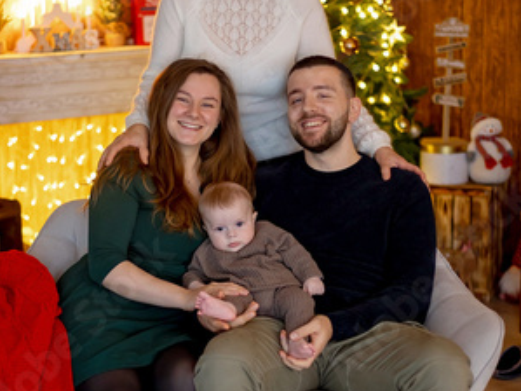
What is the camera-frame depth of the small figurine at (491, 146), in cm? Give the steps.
Edges: (491, 117), (491, 184)
Real span parallel to the image plane ~ 27.5 cm
Span in the image = 184 - 117 = 67 px
Focal length ~ 1000 px
Distance from the camera = focal length * real span / span in the image = 1000 * 27.5 / 67 = 410.4 cm
